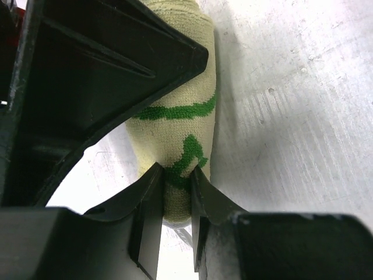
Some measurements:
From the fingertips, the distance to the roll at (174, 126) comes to 0.034 meters.
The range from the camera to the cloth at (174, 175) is 0.132 meters.
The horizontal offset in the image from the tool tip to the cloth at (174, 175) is 0.001 meters left.
